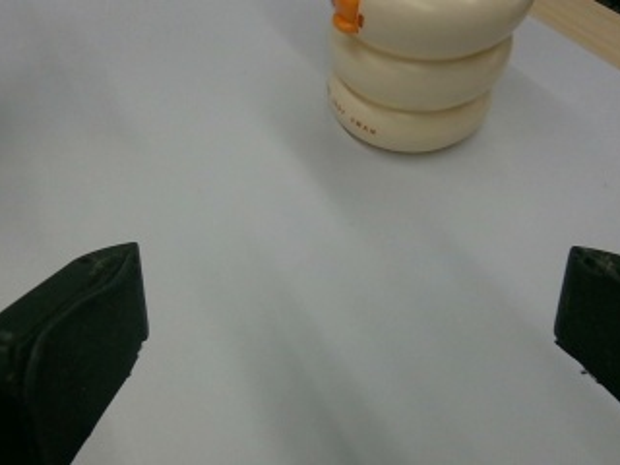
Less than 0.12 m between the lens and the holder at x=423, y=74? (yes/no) No
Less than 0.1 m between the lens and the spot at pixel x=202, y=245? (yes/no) No
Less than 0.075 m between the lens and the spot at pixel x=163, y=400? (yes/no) No
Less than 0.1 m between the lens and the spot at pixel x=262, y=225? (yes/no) No
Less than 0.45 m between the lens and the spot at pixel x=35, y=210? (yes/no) Yes
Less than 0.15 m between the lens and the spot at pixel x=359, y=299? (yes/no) No
